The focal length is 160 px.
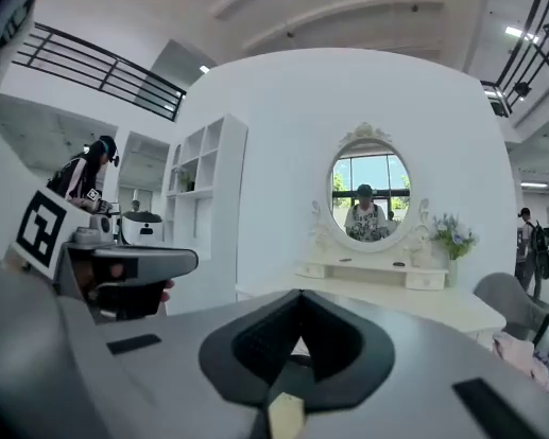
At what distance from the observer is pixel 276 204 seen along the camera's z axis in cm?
108.7

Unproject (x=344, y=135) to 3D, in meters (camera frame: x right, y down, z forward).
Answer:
(0.405, -0.504, 0.823)

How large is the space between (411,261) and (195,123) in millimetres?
2670

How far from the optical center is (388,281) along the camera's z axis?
0.619 meters

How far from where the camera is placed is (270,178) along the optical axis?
113.3cm

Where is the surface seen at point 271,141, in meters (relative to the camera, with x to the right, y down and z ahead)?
(-0.036, -0.589, 1.149)

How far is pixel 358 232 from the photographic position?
30.55 inches

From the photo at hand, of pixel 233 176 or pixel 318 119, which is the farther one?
pixel 233 176

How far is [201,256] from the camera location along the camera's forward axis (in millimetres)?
1157

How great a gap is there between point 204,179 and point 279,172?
66.8 cm

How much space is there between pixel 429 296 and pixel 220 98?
8.331 feet

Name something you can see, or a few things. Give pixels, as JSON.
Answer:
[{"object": "stool", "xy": [284, 422]}]

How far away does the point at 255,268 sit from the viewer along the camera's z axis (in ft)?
3.883

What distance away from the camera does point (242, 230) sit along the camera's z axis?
1286 millimetres

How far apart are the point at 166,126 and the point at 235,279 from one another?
2962mm

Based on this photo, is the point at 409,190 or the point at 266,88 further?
the point at 266,88

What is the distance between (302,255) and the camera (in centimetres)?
95.5

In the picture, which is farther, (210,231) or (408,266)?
(210,231)
